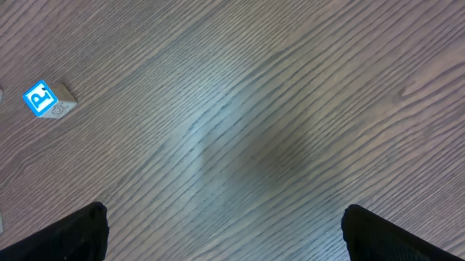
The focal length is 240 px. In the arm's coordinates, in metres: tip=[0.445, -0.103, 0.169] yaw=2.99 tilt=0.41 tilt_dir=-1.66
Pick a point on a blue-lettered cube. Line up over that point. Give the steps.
Blue-lettered cube: at (49, 100)
Spot straight below the gripper: (235, 157)
Error right in the picture ≈ -0.199 m
Error up in the picture ≈ 0.062 m
Picture right, in the arm's axes = (cos(yaw), sin(yaw)) = (cos(2.99), sin(2.99)) = (-0.989, 0.151)
Picture up, in the arm's axes = (-sin(yaw), cos(yaw)) = (-0.151, -0.989)
Move = error right × picture right + error up × picture up = -0.199 × (-0.989, 0.151) + 0.062 × (-0.151, -0.989) = (0.187, -0.091) m
New position = tip + move = (0.445, -0.103) + (0.187, -0.091) = (0.632, -0.194) m
Length of the move = √(0.187² + (-0.091)²) = 0.208 m
Lined up before the move (within 0.02 m)? 0.208 ≥ 0.02, so no
